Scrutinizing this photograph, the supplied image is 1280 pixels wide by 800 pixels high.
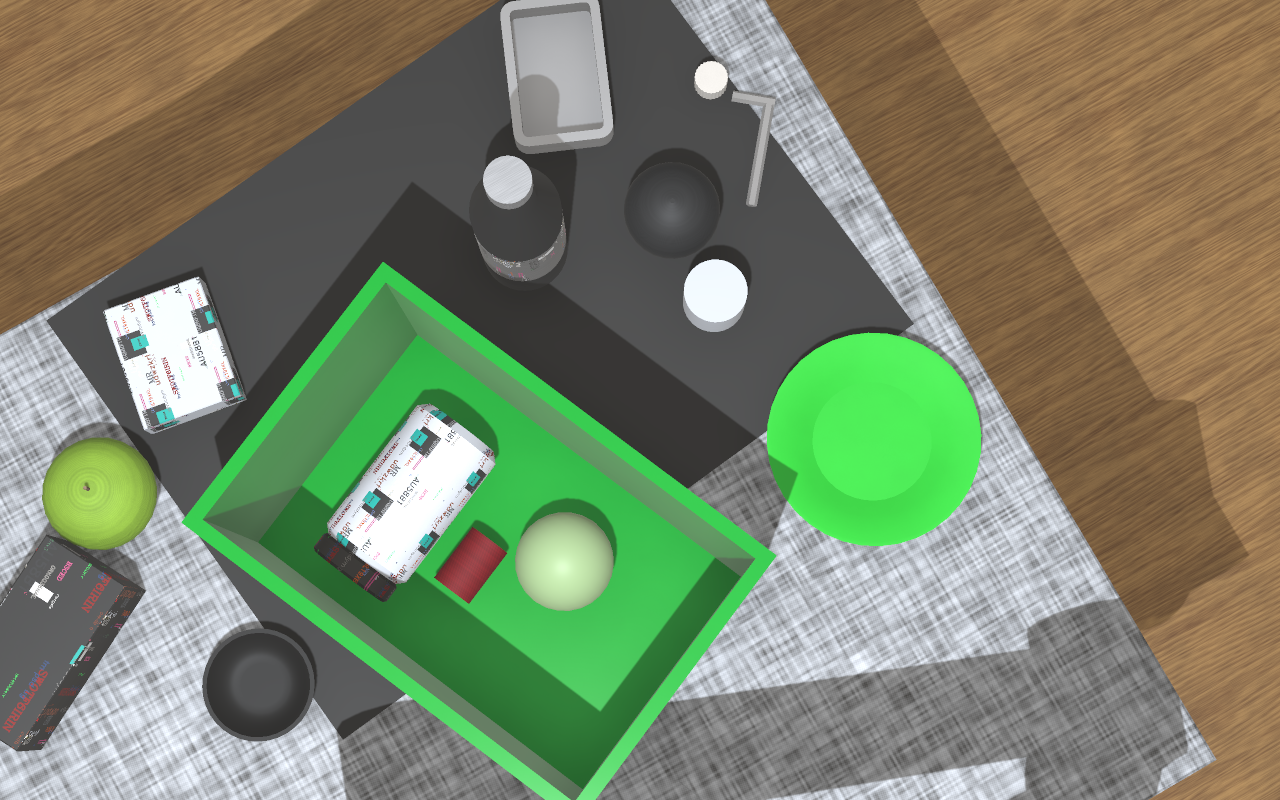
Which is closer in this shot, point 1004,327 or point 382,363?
point 382,363

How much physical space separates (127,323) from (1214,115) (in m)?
1.35

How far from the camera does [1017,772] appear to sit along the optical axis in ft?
5.54

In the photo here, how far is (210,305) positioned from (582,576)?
0.33 metres

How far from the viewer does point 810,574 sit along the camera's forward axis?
67.07 inches

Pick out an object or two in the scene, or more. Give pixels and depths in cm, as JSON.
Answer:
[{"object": "tray", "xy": [556, 75], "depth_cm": 174.2}, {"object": "bottle", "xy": [519, 224], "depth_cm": 155.6}]

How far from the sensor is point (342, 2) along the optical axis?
8.595 feet

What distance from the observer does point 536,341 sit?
1.72 meters

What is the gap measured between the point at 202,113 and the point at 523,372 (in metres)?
1.21

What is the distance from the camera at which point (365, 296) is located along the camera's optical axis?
1503 mm

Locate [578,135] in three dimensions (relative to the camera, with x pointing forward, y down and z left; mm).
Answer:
(1715, -184, 43)

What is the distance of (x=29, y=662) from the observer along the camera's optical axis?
1628 mm

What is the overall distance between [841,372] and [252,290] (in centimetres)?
41.7

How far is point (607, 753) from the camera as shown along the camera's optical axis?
168.4 cm

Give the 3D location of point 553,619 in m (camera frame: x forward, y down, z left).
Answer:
(1.696, 0.151, 0.060)

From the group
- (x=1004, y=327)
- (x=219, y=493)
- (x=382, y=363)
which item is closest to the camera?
(x=219, y=493)

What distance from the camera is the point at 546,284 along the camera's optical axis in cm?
172.5
